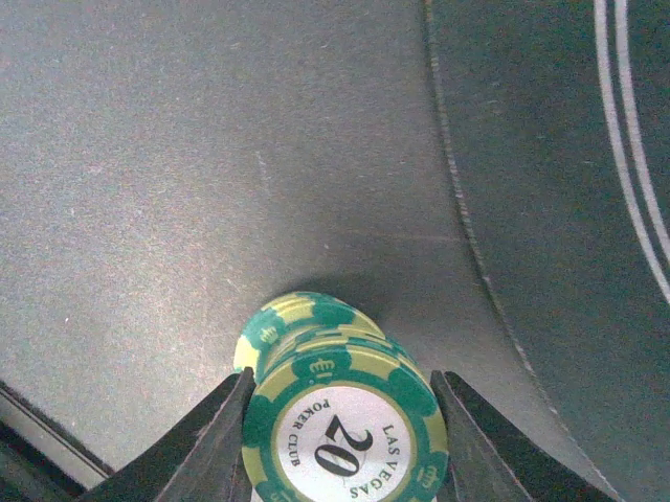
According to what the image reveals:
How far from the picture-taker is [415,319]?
123 millimetres

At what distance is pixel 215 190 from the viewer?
0.12 metres

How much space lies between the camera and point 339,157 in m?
0.12

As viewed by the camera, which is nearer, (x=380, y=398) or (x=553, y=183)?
(x=380, y=398)

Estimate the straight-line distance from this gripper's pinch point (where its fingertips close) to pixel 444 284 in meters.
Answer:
0.05

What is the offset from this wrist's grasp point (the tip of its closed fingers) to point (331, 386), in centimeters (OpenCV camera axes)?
(-0.3, -1.0, -2.3)

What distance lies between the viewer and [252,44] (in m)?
0.11

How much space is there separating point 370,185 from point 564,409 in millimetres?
91

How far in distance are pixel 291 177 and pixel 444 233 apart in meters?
0.05

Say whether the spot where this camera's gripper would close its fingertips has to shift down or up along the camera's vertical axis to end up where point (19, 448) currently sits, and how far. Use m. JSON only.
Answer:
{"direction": "down", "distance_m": 0.034}

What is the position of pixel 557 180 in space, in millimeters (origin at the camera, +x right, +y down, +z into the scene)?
(64, -20, 115)

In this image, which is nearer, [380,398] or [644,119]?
[380,398]

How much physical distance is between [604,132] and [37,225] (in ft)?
0.55

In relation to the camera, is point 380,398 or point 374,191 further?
point 374,191

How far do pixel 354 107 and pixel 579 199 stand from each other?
0.07 m

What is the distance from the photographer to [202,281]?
4.84 inches

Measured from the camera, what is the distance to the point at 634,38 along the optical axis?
0.11 metres

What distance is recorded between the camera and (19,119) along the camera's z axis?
118 mm

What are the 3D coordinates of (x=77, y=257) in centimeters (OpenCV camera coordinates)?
(-7.7, 0.2, 12.3)

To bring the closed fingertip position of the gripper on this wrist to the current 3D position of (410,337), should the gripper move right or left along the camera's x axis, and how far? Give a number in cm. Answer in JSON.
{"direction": "right", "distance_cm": 2.1}

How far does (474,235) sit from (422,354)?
0.127ft

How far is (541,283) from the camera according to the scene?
119 millimetres

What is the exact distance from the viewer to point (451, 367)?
0.410 ft

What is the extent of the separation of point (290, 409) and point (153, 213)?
0.08m

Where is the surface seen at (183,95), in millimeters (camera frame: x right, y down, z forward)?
(-42, -45, 116)
